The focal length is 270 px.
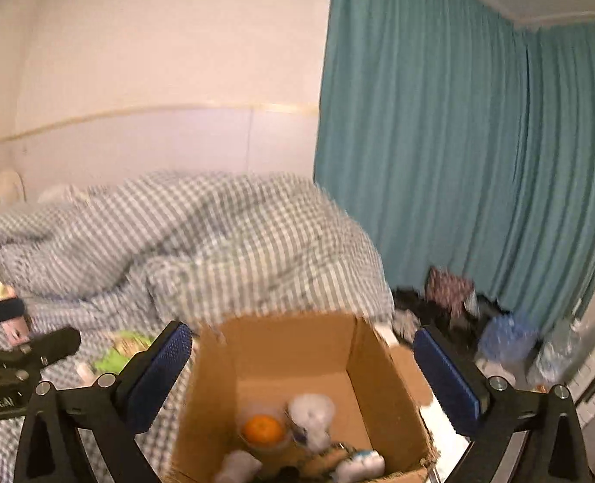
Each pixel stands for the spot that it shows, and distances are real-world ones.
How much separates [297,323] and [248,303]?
0.383ft

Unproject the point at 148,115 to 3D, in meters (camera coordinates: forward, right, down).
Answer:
(1.099, -0.757, -0.642)

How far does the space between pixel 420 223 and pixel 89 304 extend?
5.564 ft

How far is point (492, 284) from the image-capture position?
176.7 cm

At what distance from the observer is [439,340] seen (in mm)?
89

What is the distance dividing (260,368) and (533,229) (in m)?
2.051

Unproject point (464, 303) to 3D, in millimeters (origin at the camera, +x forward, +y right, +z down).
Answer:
(1616, 1194, 437)

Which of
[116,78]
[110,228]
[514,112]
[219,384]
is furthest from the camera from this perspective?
[514,112]

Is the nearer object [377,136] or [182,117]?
[182,117]

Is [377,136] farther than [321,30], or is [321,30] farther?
[377,136]

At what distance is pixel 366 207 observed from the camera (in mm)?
1479

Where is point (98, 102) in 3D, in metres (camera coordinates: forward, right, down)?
(1.009, -1.095, -0.768)

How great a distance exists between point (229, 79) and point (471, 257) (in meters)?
1.973

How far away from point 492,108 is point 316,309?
1.856 metres

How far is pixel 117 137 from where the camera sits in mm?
1107

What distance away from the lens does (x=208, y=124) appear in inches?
45.98

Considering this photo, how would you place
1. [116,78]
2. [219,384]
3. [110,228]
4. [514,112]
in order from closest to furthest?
[219,384] < [110,228] < [116,78] < [514,112]

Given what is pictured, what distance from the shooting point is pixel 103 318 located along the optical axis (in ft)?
1.615

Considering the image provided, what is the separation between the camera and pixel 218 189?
1.730 ft

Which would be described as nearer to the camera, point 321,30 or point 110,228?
point 110,228

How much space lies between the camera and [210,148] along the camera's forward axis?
3.977ft

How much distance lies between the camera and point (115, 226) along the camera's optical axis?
1.447ft

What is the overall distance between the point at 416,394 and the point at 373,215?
52.30 inches
